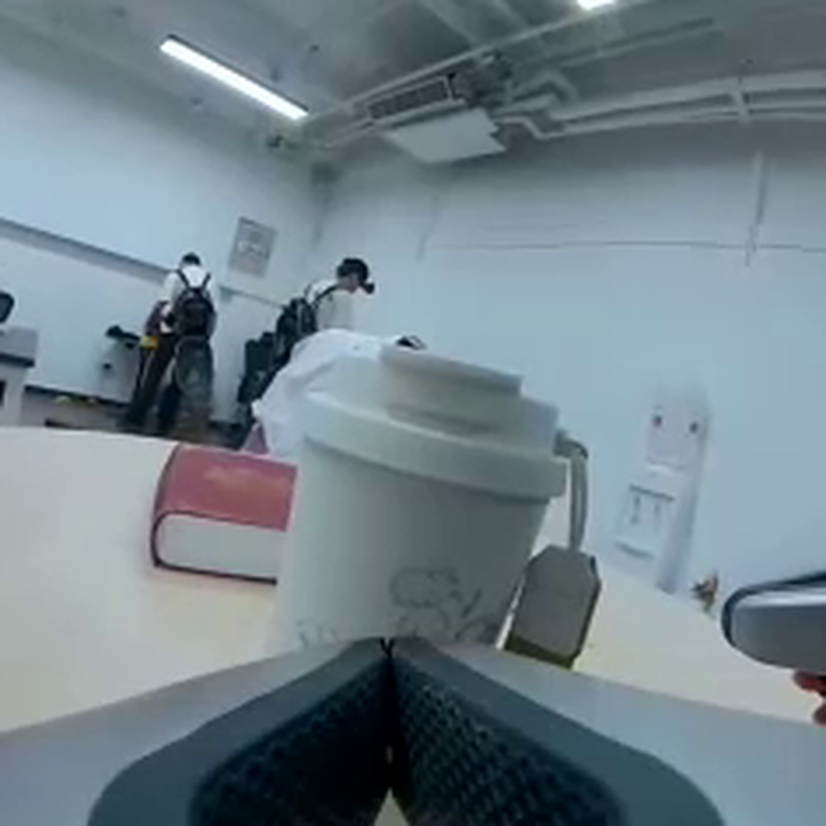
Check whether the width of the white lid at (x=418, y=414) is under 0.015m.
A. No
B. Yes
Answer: A. No
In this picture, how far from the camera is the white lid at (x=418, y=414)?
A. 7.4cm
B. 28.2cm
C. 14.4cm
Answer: C. 14.4cm
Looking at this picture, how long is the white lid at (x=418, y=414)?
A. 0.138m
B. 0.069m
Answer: B. 0.069m
